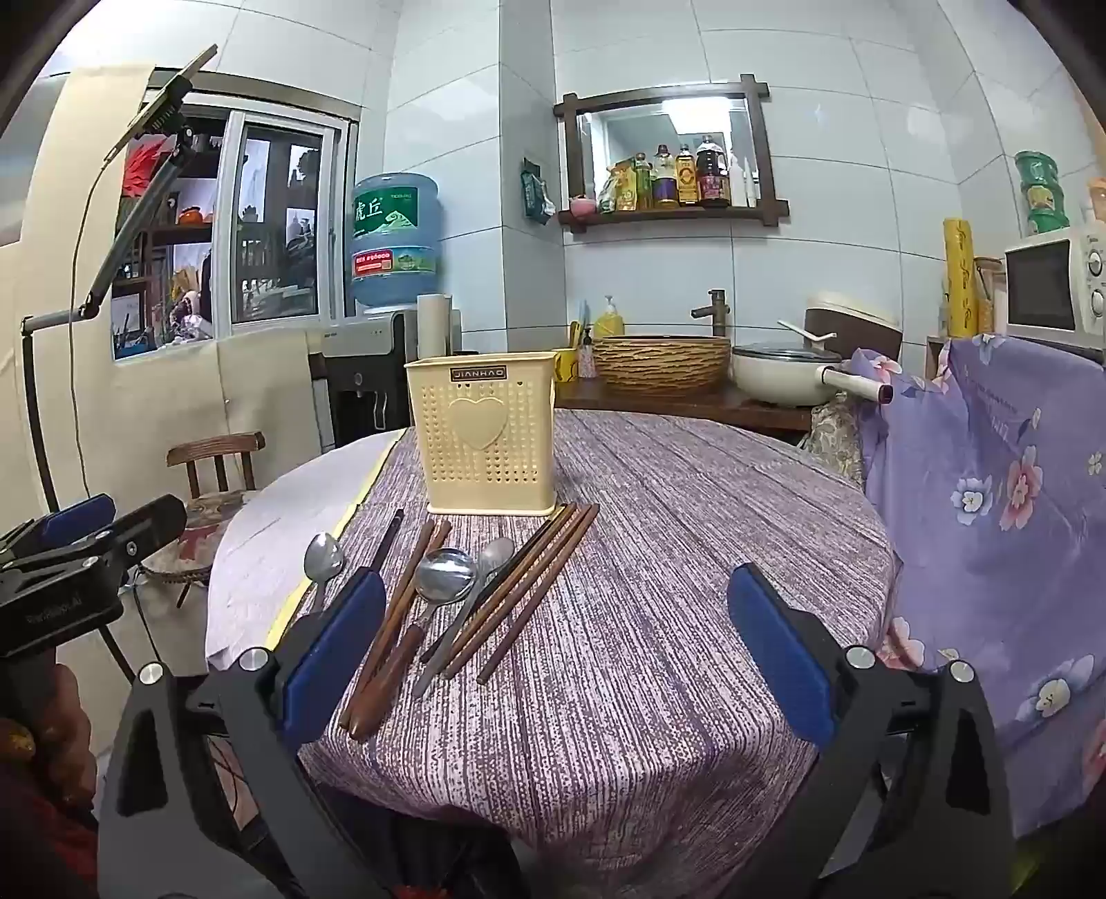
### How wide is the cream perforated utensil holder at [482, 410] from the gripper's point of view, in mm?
Approximately 132 mm.

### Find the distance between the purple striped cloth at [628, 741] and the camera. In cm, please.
Approximately 16.1 cm.

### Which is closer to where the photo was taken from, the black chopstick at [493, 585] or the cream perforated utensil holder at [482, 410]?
The black chopstick.

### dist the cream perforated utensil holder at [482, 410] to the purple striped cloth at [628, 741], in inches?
Approximately 11.8 in.

